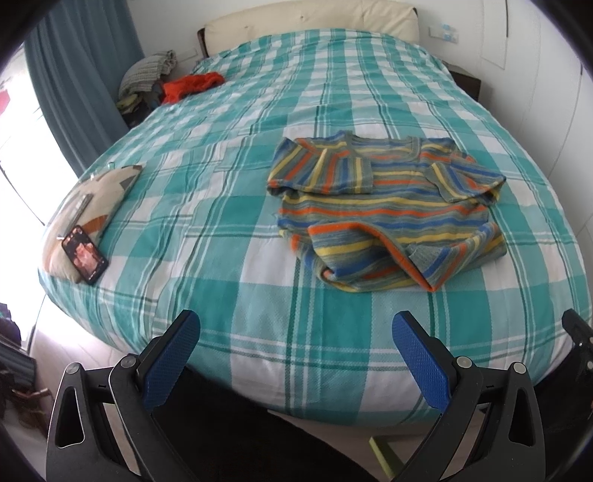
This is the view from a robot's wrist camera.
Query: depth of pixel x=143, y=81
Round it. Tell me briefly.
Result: I'd estimate 1.36 meters.
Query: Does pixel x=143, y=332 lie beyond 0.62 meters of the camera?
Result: No
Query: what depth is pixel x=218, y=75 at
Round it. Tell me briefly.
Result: Around 1.06 meters.
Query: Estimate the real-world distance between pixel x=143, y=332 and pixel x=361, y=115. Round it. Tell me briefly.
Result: Looks like 0.67 meters.
